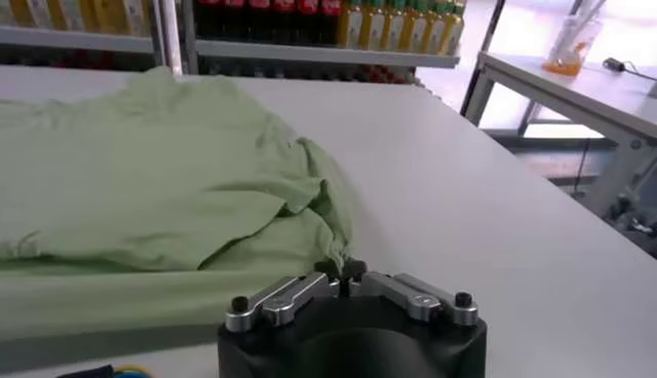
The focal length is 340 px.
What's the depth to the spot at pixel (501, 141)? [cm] 239.1 centimeters.
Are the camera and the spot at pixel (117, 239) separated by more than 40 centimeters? Nope.
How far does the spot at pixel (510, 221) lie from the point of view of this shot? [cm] 33.3 centimeters.
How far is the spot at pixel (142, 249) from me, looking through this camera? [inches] 8.6 inches.
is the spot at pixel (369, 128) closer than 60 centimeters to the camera Yep.
